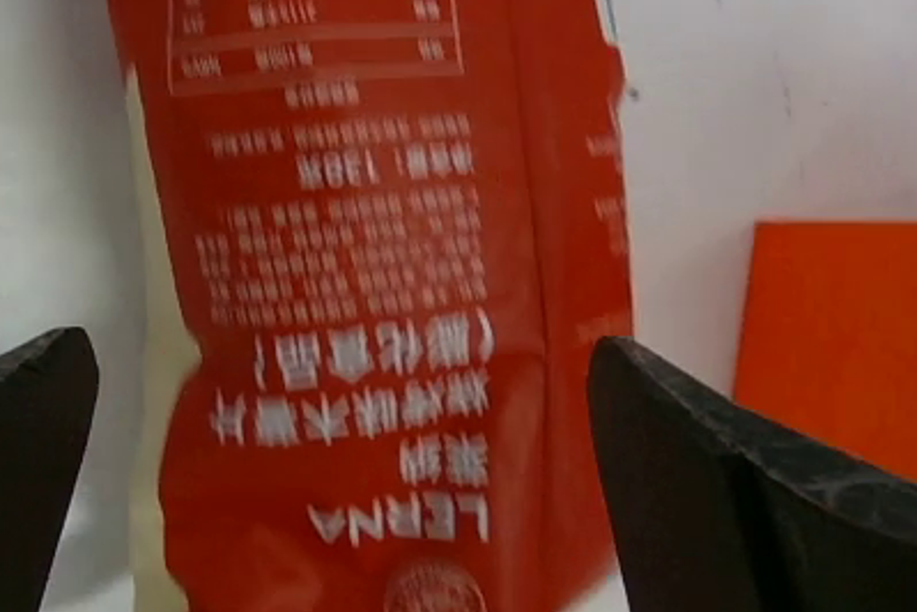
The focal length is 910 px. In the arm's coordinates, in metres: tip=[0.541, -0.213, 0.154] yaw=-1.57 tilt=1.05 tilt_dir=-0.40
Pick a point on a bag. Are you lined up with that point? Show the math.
Bag: pixel (364, 3)
Where the gripper would land if lowered vertically: (92, 326)
Offset right in the picture ≈ 0.033 m
Offset up in the picture ≈ 0.076 m
Picture right, in the arm's axes = (cos(yaw), sin(yaw)) = (cos(-1.57), sin(-1.57)) = (0.001, -1.000)
Picture up, in the arm's axes = (-sin(yaw), cos(yaw)) = (1.000, 0.001)
Move = offset right × picture right + offset up × picture up = 0.033 × (0.001, -1.000) + 0.076 × (1.000, 0.001) = (0.076, -0.033) m
Target = tip + move = (0.541, -0.213) + (0.076, -0.033) = (0.617, -0.246) m
Length of the move = √(0.076² + (-0.033)²) = 0.083 m
Lined up (within 0.02 m)? 0.083 ≥ 0.02, so no
